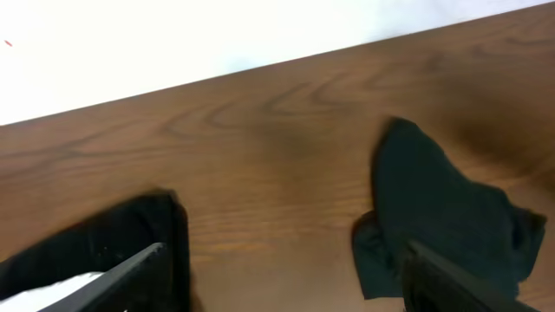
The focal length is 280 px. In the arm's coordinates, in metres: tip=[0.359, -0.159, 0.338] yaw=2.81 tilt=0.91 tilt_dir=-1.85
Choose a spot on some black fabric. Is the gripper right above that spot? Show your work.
Black fabric: pixel (438, 209)
Spot straight below the gripper: (292, 285)
Gap right in the image ≈ 0.224 m
Gap up in the image ≈ 0.107 m
Image right, in the arm's axes = (cos(yaw), sin(yaw)) = (cos(2.81), sin(2.81)) = (-0.946, 0.326)
Image up, in the arm's axes = (-sin(yaw), cos(yaw)) = (-0.326, -0.946)
Move = gap right * image right + gap up * image up = 0.224 * (-0.946, 0.326) + 0.107 * (-0.326, -0.946) = (-0.247, -0.028) m
New position = tip + move = (0.359, -0.159) + (-0.247, -0.028) = (0.112, -0.187) m
Distance to move = sqrt((-0.247)^2 + (-0.028)^2) = 0.249 m
Lined up (within 0.02 m)? 0.249 >= 0.02, so no
